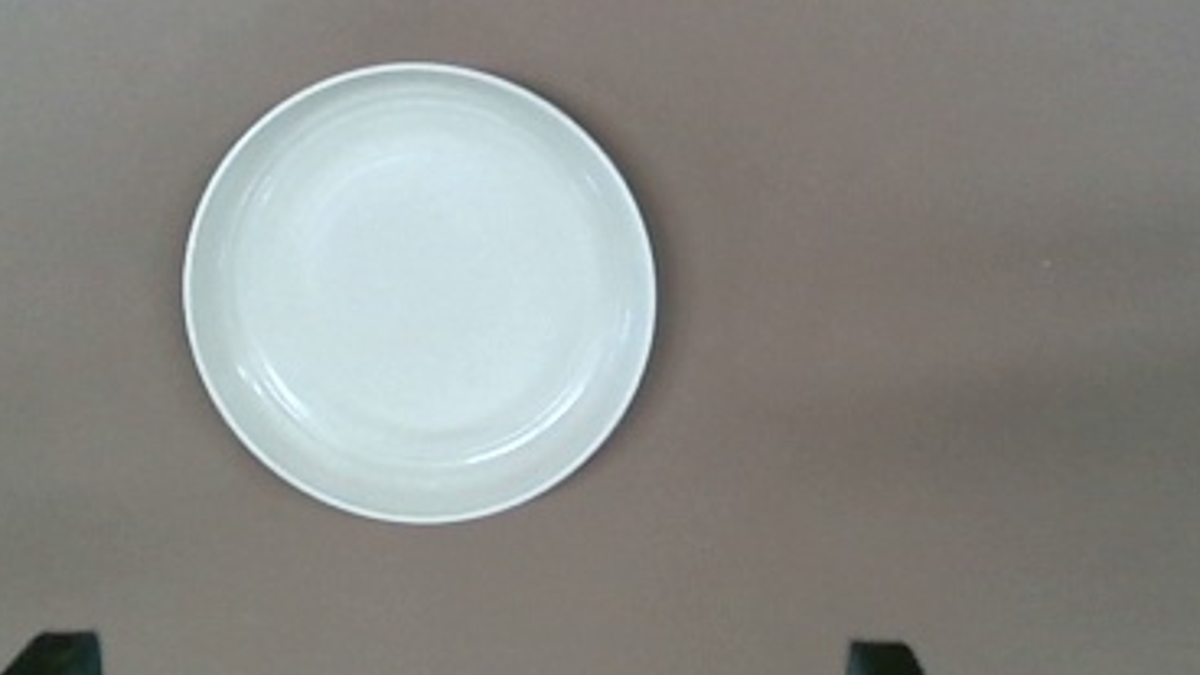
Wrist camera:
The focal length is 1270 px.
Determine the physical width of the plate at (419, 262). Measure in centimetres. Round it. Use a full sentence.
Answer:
To fit around the plate at (419, 262), the fingers should spread 20 centimetres.
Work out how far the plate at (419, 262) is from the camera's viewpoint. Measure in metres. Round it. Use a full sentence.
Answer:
Seen from the camera, the plate at (419, 262) lies at a depth of 0.55 metres.
